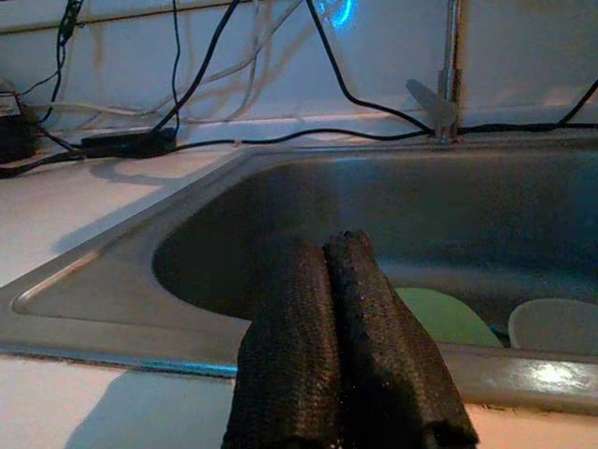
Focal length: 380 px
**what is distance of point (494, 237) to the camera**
450 mm

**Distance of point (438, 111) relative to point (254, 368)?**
447 mm

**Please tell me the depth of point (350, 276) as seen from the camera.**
76 mm

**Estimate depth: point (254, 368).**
61 mm

